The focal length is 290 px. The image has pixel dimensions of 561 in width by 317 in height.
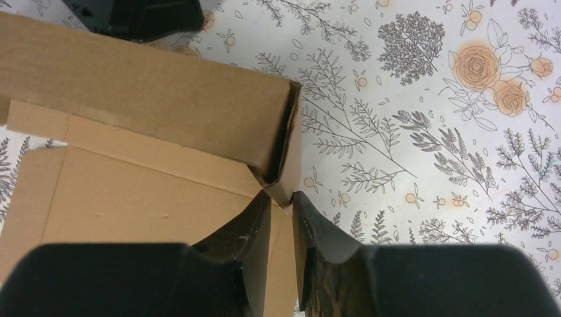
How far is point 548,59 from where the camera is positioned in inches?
9.68

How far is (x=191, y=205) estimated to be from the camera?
0.771 feet

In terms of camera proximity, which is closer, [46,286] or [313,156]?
[46,286]

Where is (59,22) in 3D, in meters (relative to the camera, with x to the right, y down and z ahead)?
(-0.188, -0.118, 0.238)

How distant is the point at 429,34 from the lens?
0.801ft

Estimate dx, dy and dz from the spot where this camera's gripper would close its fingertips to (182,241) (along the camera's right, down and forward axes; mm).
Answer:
(-81, 47, 84)

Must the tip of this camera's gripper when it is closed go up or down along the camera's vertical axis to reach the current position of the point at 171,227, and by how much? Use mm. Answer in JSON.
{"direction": "down", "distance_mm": 36}

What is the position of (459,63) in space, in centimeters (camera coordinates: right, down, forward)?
(15.2, -8.5, 24.5)

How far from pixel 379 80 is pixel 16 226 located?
325 millimetres

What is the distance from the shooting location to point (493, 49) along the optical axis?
0.245m

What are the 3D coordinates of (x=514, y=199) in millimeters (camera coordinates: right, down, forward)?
(201, 33, 246)

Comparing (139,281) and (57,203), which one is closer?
(139,281)

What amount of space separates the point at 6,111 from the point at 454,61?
1.239 ft

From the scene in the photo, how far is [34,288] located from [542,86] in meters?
0.341

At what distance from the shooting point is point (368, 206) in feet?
0.799

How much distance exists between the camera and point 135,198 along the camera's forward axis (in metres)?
0.235

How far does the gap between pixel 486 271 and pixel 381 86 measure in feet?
0.766

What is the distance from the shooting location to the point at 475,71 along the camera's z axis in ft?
0.803

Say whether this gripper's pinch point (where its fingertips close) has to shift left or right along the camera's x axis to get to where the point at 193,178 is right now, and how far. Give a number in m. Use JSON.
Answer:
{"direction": "left", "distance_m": 0.073}

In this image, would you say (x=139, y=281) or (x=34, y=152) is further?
(x=34, y=152)

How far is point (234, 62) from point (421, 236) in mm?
218

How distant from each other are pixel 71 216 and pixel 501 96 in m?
0.378

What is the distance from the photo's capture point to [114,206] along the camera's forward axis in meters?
0.234

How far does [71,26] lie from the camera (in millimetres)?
238

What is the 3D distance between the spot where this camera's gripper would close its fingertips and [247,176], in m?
0.090
